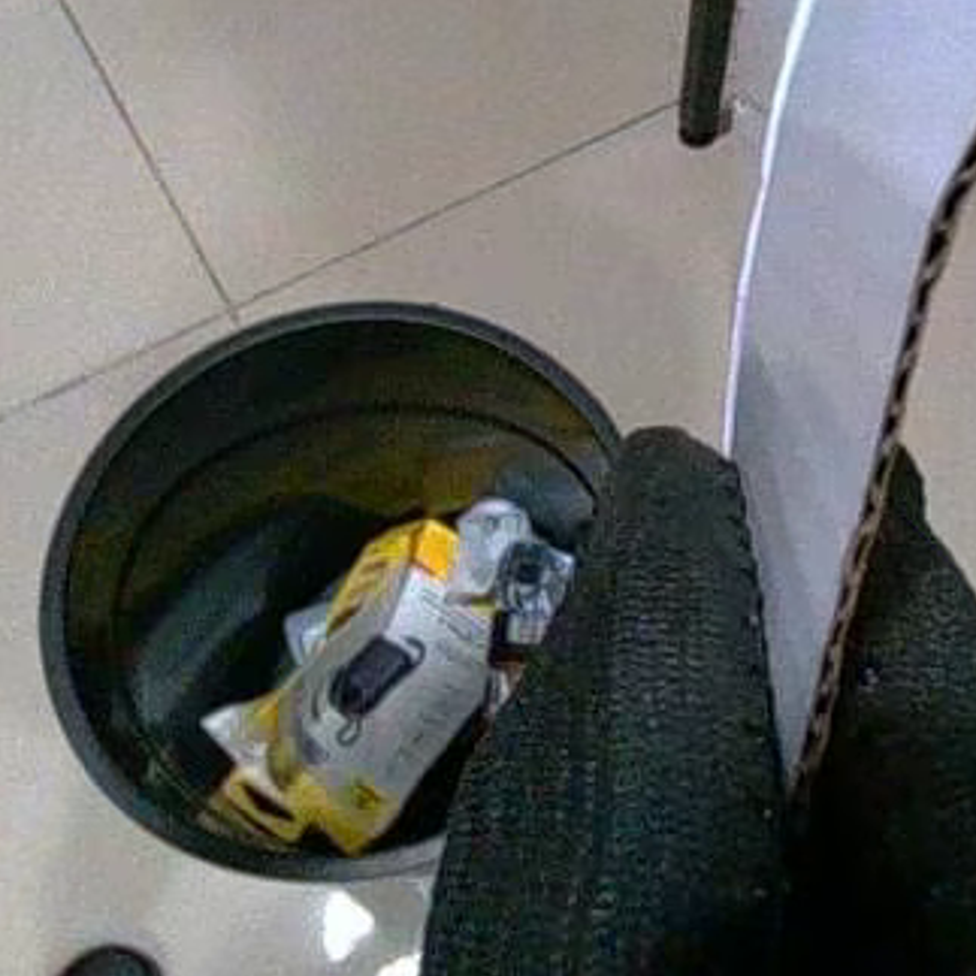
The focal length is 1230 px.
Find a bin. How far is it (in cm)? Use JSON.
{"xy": [324, 427], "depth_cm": 60.2}
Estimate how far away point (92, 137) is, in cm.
86.4
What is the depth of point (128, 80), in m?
0.885
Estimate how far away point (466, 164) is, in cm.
87.2
